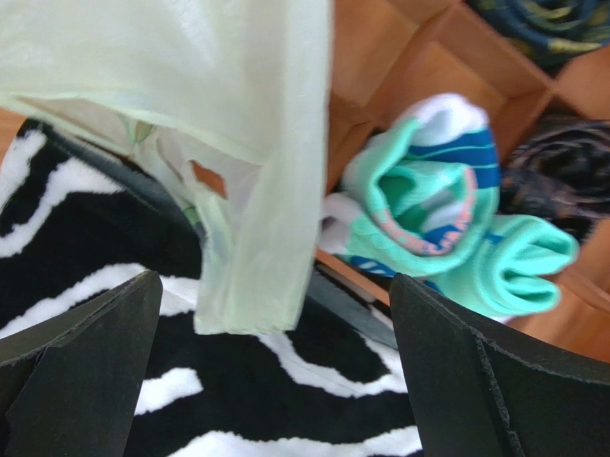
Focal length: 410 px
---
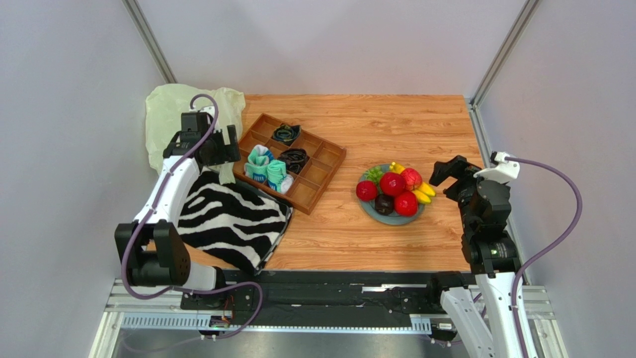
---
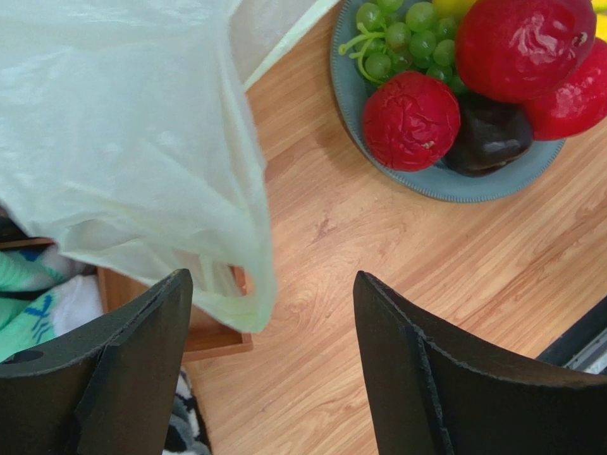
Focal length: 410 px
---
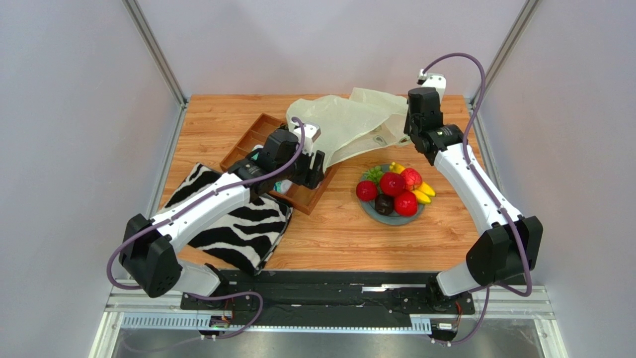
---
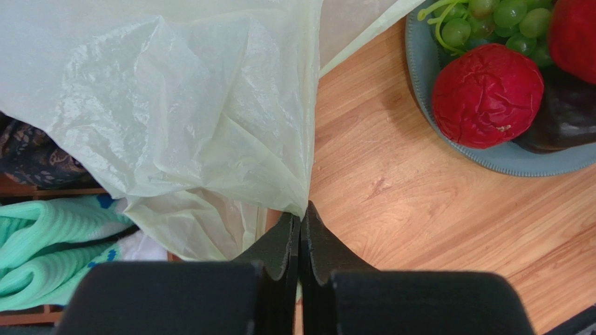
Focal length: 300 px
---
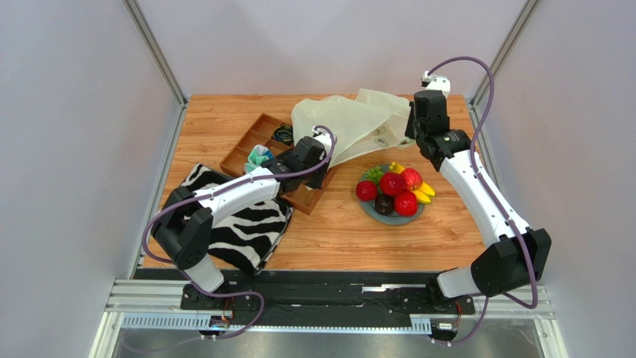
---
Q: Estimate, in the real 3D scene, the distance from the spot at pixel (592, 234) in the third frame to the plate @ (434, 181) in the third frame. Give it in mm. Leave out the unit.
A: 176
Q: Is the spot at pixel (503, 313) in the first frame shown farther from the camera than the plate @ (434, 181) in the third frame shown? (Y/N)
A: N
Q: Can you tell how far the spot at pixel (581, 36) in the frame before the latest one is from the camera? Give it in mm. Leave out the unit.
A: 167
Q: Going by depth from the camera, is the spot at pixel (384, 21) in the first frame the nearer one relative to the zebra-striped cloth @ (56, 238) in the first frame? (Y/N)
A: N
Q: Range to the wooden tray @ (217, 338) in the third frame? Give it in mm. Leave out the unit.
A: 284
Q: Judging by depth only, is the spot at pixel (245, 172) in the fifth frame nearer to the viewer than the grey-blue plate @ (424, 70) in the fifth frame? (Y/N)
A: Y
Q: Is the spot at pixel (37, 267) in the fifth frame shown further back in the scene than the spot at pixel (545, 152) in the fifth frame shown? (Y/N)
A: N
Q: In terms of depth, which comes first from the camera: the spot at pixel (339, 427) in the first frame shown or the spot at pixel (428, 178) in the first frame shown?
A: spot at pixel (428, 178) in the first frame shown
